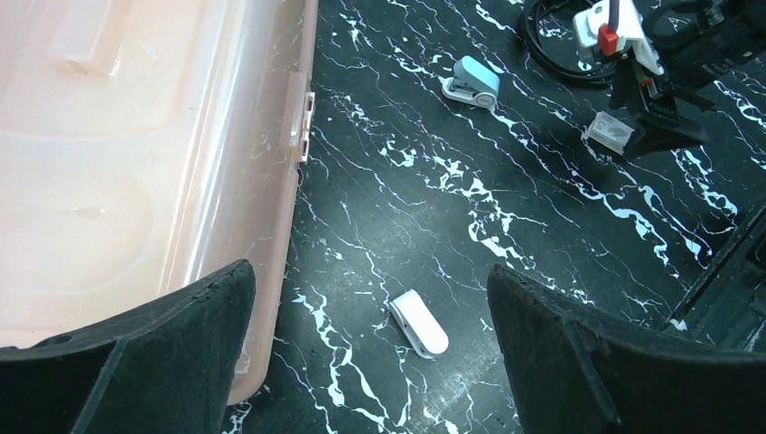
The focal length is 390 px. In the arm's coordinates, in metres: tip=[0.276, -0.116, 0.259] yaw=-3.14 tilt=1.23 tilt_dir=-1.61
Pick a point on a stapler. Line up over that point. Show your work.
Stapler: pixel (471, 88)
Going straight down, the gripper lands at: (344, 325)
Offset right in the image ≈ 0.144 m
Offset up in the image ≈ 0.278 m
Image right, in the arm's axes = (cos(yaw), sin(yaw)) = (cos(-3.14), sin(-3.14)) = (-1.000, -0.002)
Image up, in the arm's axes = (-sin(yaw), cos(yaw)) = (0.002, -1.000)
Move = offset right × image right + offset up × image up = 0.144 × (-1.000, -0.002) + 0.278 × (0.002, -1.000) = (-0.143, -0.278) m
New position = tip + move = (0.276, -0.116) + (-0.143, -0.278) = (0.133, -0.394) m
Length of the move = √((-0.143)² + (-0.278)²) = 0.313 m
Lined up before moving (within 0.02 m)? 0.313 ≥ 0.02, so no
